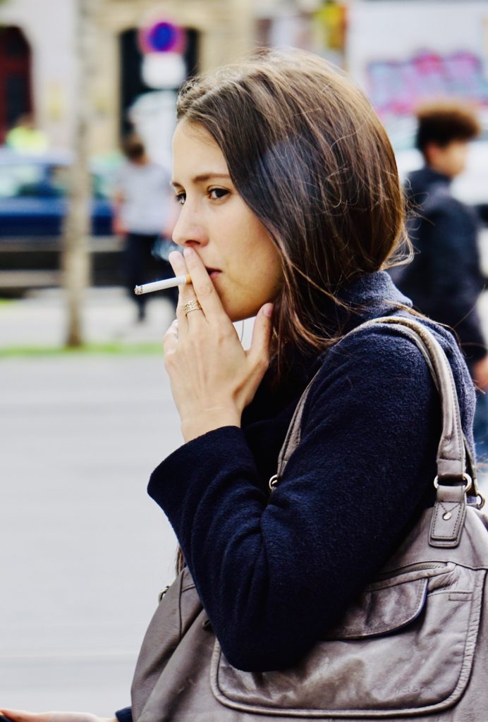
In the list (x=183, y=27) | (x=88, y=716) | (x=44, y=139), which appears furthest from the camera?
(x=183, y=27)

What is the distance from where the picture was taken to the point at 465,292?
1012 cm

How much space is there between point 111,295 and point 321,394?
28695mm

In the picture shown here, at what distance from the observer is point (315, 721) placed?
293 centimetres

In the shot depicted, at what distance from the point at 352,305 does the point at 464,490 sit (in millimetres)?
413

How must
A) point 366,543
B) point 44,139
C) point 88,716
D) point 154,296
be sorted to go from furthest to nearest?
1. point 44,139
2. point 154,296
3. point 88,716
4. point 366,543

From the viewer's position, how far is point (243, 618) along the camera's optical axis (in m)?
2.94

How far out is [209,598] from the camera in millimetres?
3014

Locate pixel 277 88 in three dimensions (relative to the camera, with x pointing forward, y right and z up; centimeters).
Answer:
(327, 4, 35)

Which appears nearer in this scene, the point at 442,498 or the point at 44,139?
the point at 442,498

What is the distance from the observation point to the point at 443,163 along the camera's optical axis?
11250mm

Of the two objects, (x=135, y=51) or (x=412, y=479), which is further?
(x=135, y=51)

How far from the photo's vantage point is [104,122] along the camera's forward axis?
54437 millimetres

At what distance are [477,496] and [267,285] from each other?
18.5 inches

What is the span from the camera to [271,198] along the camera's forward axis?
3.22 m

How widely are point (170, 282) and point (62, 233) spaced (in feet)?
95.6

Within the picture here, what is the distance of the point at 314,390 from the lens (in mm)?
3117

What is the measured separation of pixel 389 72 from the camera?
50469mm

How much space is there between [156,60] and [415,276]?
74.5 feet

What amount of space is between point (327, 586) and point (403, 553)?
4.4 inches

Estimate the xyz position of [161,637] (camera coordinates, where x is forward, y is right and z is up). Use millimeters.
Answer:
(3260, -106, -352)

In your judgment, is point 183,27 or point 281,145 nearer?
point 281,145

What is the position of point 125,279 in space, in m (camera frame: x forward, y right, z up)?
(25.95, -1.20, 0.83)
